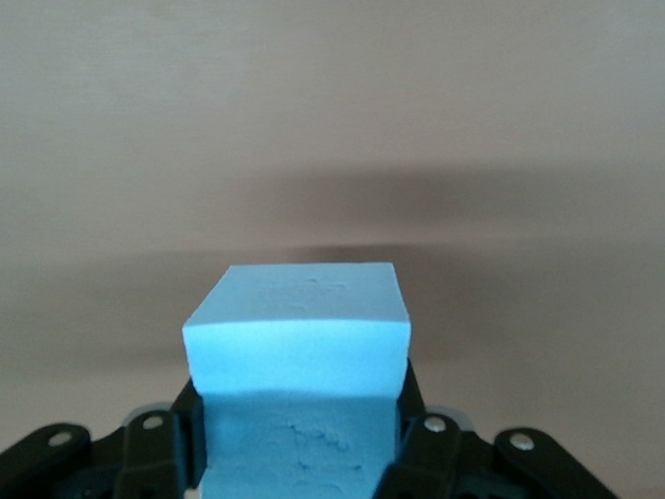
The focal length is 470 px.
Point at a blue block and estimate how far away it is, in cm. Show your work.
Location: (298, 347)
Edge pixels: (193, 381), (402, 381)
Size in the image = 402 − 193 = 209 px
Actual size ≈ 5.8 cm
Distance = focal length × actual size ÷ size in the image = 470 × 5.8 ÷ 209 = 13.0 cm
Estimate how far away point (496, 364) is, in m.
0.279
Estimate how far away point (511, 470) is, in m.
0.101
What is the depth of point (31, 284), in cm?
25.7
